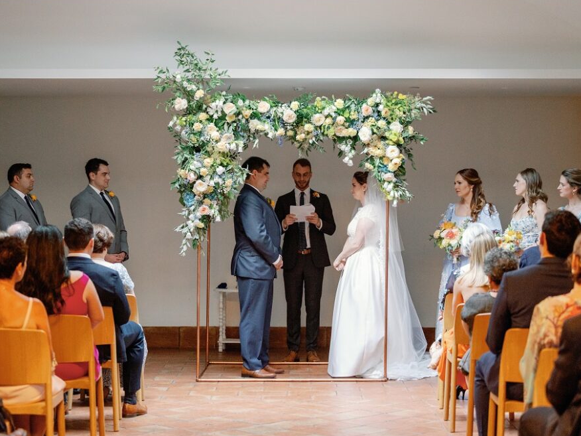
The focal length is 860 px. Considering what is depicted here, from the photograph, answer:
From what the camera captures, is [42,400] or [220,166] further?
[220,166]

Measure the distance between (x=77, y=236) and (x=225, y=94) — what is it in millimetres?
2478

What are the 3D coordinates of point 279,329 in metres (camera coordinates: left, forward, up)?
(0.12, 9.71, -1.26)

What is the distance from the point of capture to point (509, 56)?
27.8 feet

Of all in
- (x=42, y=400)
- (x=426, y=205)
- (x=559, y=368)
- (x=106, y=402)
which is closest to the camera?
(x=559, y=368)

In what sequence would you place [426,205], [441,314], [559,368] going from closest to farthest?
[559,368], [441,314], [426,205]

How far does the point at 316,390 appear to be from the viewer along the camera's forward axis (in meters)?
7.31

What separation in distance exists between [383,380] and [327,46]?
3.23 m

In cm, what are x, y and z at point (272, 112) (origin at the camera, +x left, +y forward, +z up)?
(16, 743, 91)

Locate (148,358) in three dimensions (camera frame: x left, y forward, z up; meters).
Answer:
(1.50, 9.02, -1.48)

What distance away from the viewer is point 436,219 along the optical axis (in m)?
9.68

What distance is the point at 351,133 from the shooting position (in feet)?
24.3

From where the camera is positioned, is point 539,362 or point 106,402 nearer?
point 539,362

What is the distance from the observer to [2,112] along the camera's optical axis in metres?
9.66

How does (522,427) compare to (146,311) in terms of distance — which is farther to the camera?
(146,311)

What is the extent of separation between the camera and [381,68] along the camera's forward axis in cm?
848

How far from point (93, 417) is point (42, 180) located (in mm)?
5047

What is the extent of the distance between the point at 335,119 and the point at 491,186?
9.65 ft

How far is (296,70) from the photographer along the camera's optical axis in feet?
26.5

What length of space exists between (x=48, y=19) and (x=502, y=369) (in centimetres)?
556

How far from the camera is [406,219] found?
9.72 meters

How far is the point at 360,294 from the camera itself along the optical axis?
7.94 m

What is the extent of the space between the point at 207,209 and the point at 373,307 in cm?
183
